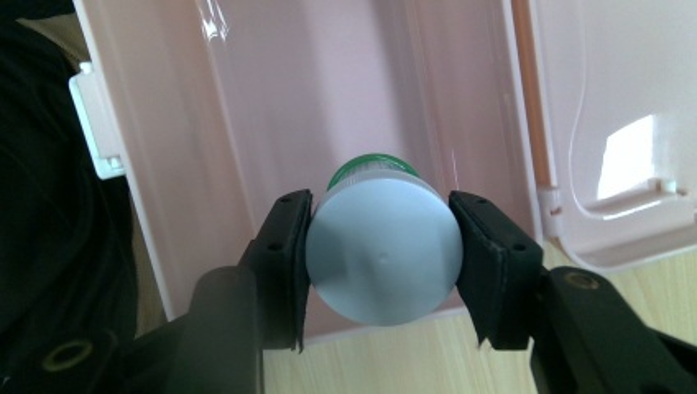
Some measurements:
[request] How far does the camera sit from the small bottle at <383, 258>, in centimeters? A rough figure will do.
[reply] Depth: 9 cm.
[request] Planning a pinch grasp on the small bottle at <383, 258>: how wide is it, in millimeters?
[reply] It's about 39 mm across.
